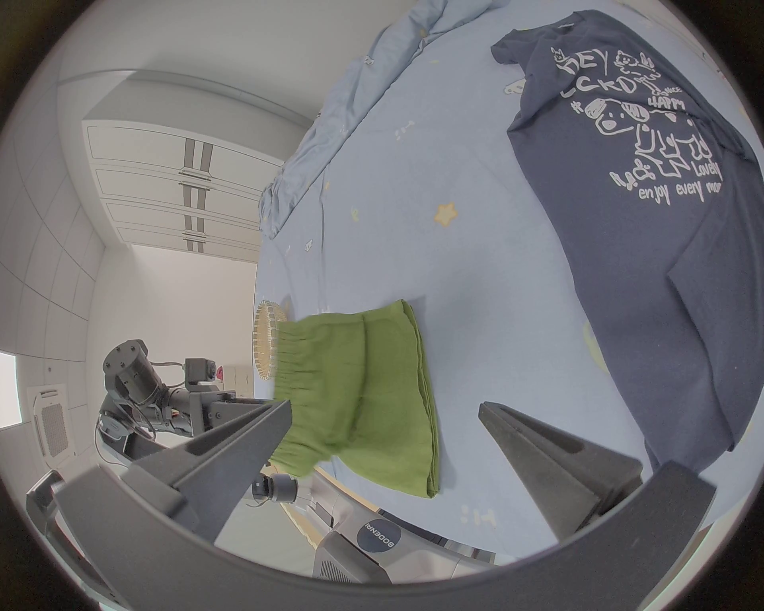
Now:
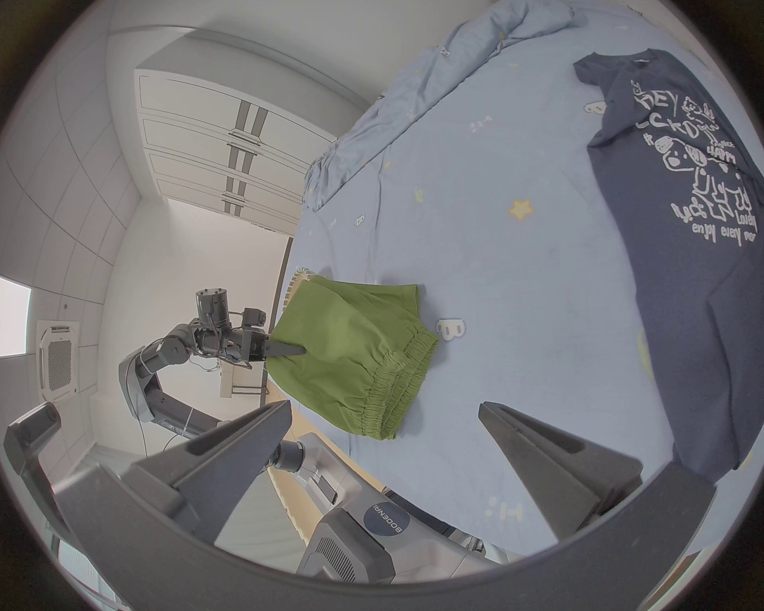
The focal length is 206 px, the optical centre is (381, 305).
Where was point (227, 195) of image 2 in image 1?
[187, 233]
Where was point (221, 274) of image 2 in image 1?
[193, 315]
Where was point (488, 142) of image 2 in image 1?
[411, 148]
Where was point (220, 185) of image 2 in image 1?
[179, 224]
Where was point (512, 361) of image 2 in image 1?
[455, 373]
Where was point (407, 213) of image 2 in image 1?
[347, 234]
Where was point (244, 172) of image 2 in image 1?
[200, 208]
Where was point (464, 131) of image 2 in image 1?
[390, 140]
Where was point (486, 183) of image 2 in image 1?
[412, 192]
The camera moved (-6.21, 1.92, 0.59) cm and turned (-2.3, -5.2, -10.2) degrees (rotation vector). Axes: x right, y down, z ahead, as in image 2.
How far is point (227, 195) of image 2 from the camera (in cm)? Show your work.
Match in image 1: (187, 233)
Lens distortion: too large to triangulate
Depth ~ 157.9 cm
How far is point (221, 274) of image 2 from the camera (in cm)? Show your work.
Match in image 1: (193, 315)
Lens distortion: too large to triangulate
Depth ~ 286.2 cm
